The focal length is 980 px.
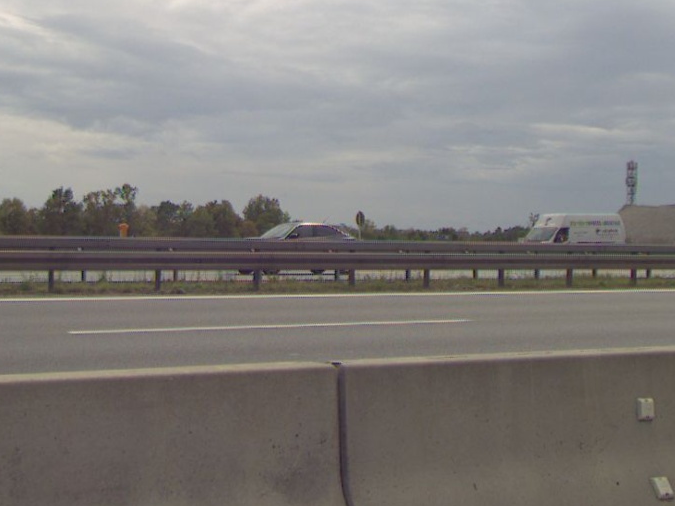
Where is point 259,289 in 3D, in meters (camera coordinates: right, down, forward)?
(-1.40, 0.61, 17.15)

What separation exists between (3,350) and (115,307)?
13.8ft

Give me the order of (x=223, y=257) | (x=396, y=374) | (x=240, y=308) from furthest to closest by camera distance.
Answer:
(x=223, y=257), (x=240, y=308), (x=396, y=374)

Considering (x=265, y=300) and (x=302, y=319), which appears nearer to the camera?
(x=302, y=319)

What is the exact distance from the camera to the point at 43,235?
16.2 m

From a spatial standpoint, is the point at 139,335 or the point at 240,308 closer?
the point at 139,335

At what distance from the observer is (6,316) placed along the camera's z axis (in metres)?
11.9

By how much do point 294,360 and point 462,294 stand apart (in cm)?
865

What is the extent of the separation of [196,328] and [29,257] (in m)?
5.62

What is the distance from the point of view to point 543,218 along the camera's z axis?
2107 inches

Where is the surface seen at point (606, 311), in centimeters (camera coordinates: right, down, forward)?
(401, 83, 1575)

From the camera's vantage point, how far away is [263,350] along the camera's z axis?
396 inches

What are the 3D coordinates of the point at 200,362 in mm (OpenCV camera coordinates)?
(-1295, 983, 9190)

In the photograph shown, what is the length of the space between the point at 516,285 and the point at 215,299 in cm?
745

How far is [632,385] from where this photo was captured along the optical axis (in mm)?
5144

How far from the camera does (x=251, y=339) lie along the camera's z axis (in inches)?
430

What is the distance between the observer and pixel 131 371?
339 inches

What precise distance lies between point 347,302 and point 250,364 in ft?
21.6

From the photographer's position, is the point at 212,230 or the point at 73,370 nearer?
the point at 73,370

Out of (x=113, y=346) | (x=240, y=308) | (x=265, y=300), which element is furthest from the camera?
(x=265, y=300)

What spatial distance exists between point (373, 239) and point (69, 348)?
35.7 feet

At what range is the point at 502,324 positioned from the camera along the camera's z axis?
13322 mm

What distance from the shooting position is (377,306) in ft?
49.7
